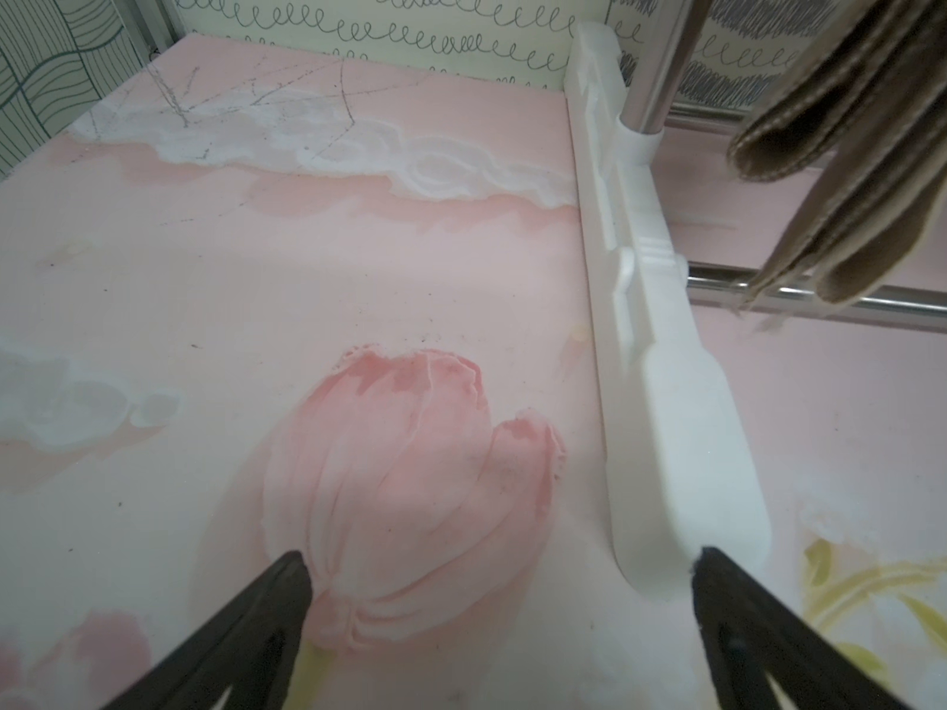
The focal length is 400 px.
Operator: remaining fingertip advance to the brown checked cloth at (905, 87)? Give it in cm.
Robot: Around 5.1 cm
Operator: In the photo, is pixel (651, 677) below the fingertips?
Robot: Yes
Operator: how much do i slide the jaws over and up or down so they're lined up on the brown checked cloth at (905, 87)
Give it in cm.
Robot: 9.9 cm to the right, 9.7 cm up
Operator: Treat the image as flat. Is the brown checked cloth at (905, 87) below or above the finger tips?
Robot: Above
